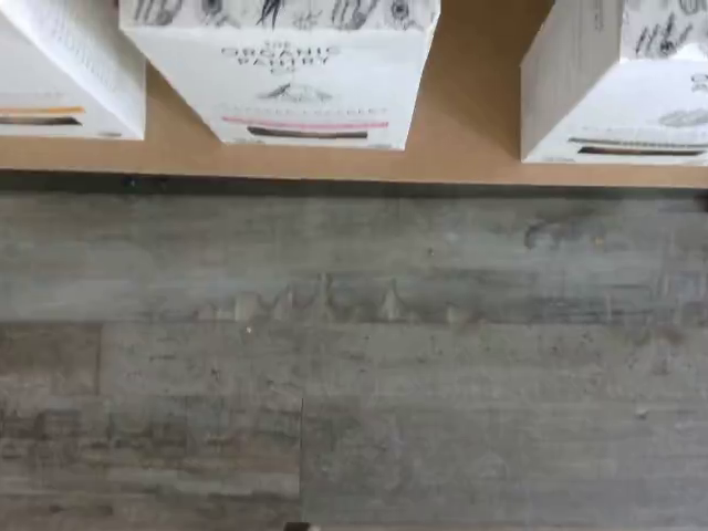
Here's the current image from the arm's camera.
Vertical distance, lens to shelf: 43 cm
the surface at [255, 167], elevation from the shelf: 0 cm
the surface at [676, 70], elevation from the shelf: 17 cm
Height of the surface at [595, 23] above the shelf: 16 cm
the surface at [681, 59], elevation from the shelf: 18 cm
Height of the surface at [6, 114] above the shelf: 5 cm
